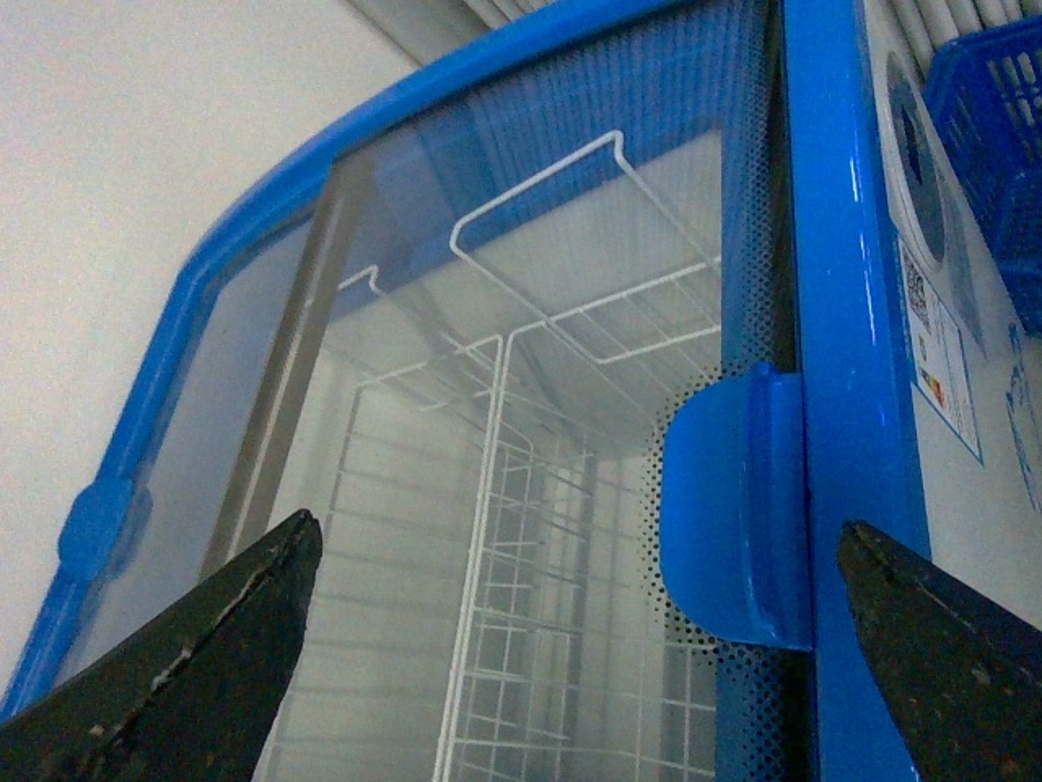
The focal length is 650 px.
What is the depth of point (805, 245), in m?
0.21
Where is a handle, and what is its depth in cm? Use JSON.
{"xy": [733, 507], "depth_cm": 17.6}
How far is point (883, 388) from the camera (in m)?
0.18
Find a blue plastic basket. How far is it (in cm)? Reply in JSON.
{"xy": [993, 98], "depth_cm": 80.4}
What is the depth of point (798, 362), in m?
0.20
